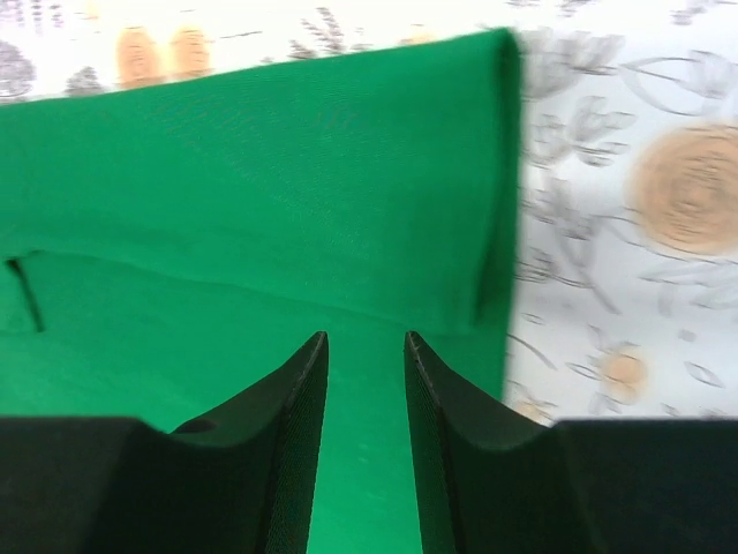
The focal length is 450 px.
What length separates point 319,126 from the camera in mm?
193

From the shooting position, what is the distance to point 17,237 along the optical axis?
35.1cm

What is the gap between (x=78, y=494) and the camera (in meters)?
0.03

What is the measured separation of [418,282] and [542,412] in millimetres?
74

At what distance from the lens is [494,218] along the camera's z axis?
171mm

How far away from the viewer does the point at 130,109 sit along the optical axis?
0.24m

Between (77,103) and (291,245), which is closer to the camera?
(291,245)

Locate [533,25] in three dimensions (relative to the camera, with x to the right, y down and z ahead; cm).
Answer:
(5.3, -8.3, 14.6)

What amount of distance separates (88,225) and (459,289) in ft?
0.83

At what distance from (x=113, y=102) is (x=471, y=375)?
0.767 feet

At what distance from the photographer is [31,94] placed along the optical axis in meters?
0.29

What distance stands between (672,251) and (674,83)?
0.05 m

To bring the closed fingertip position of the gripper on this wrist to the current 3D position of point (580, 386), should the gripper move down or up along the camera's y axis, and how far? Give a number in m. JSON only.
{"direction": "down", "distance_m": 0.021}

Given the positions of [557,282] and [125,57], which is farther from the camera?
[125,57]

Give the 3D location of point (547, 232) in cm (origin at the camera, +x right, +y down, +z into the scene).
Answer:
(6.4, -1.8, 16.3)

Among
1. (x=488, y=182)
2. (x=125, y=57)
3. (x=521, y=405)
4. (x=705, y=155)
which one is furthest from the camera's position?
(x=125, y=57)

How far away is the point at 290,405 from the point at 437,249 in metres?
0.11

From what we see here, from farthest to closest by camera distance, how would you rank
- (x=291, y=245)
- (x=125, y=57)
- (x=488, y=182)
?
(x=125, y=57)
(x=291, y=245)
(x=488, y=182)

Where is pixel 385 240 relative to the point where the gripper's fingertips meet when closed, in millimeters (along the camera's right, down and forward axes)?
(8, -37, 45)

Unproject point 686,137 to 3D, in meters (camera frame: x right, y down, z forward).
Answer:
(0.096, -0.043, 0.135)

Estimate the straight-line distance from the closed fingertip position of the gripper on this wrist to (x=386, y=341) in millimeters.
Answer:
62

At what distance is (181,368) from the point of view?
30.1 centimetres

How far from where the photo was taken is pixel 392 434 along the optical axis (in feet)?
0.75

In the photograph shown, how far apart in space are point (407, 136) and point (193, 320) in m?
0.18

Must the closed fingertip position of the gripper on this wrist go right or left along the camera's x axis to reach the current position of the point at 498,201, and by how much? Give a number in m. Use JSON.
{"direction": "right", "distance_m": 0.049}

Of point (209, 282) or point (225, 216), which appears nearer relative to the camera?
point (225, 216)

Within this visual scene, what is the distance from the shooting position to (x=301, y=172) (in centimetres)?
20.5
